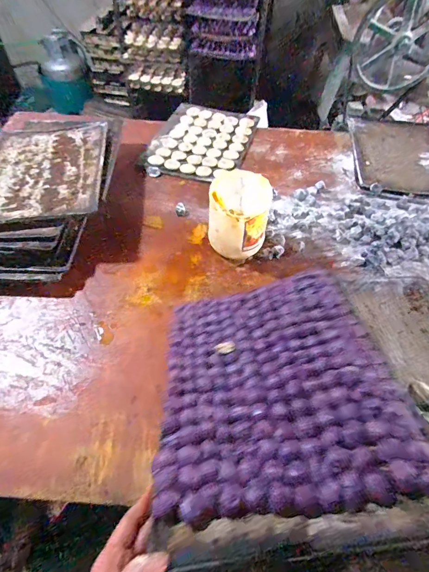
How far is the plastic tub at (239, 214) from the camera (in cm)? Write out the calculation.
Opposite edges: (238, 168), (238, 261)
Physical size ≈ 23.0 cm
Apparent size = 261 − 168 = 93 px
Focal length ≈ 330 px
Depth = focal length × physical size / apparent size = 330 × 23.0 / 93 = 81.6 cm
